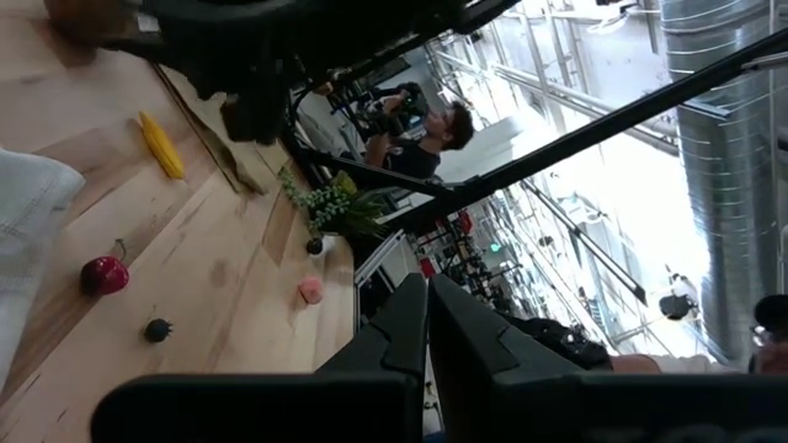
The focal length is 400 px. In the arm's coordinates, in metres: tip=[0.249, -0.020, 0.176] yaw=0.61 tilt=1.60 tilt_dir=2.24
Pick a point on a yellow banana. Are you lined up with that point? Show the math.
Yellow banana: pixel (156, 139)
Going straight down, the gripper lands: below the picture
Offset right in the picture ~ -0.123 m
Offset up in the picture ~ 0.260 m
Picture right, in the arm's axes = (cos(yaw), sin(yaw)) = (cos(0.61), sin(0.61)) = (0.820, 0.573)
Picture up, in the arm's axes = (-sin(yaw), cos(yaw)) = (-0.573, 0.820)
Move = offset right * picture right + offset up * picture up = -0.123 * (0.820, 0.573) + 0.260 * (-0.573, 0.820) = (-0.250, 0.143) m
Goal = tip + move = (0.249, -0.020) + (-0.250, 0.143) = (-0.001, 0.123) m
Length of the move = sqrt((-0.250)**2 + 0.143**2) = 0.288 m
Lined up (within 0.02 m)? 0.288 >= 0.02, so no
